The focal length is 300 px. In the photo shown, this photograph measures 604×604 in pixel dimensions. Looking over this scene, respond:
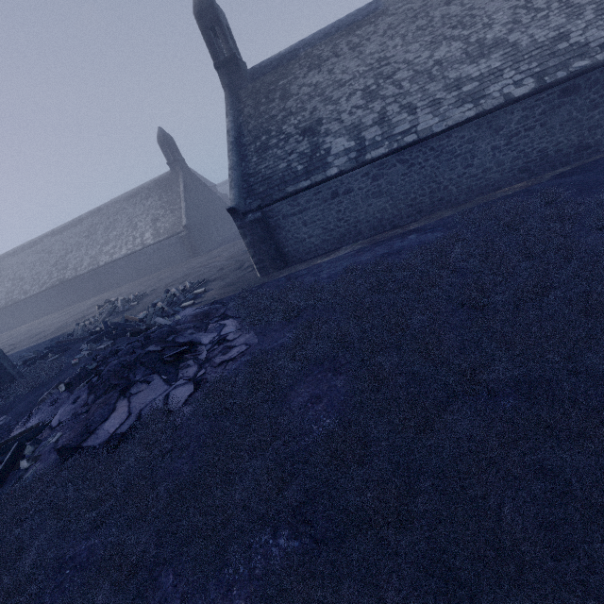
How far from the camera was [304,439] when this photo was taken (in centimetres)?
406

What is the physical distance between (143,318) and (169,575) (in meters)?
12.0

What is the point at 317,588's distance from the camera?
8.18 feet

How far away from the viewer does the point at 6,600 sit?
3.62 metres

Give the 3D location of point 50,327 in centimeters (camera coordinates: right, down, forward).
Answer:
(-2220, 221, 2666)

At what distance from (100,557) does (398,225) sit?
12688 millimetres

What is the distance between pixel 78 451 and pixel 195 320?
4.85 m

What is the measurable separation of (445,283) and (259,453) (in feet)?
15.9

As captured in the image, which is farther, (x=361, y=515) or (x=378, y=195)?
(x=378, y=195)

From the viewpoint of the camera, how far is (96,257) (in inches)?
1325

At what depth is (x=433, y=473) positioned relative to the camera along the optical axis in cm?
299

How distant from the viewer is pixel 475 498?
275 cm

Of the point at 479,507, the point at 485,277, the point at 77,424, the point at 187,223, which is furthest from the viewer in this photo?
the point at 187,223

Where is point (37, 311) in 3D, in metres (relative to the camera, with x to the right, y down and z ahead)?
(-32.24, 1.21, 36.78)

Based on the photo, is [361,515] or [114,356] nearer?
[361,515]

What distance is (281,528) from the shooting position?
3.40 meters

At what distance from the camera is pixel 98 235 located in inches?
1373

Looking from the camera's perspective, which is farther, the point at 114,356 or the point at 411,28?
the point at 411,28

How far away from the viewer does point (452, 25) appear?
12180 millimetres

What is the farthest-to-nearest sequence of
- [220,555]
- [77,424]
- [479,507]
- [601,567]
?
[77,424], [220,555], [479,507], [601,567]

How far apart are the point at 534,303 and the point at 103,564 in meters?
6.85

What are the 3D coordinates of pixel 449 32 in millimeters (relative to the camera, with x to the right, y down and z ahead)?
(5926, -10811, 12117)

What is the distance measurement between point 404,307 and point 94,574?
5.81 m
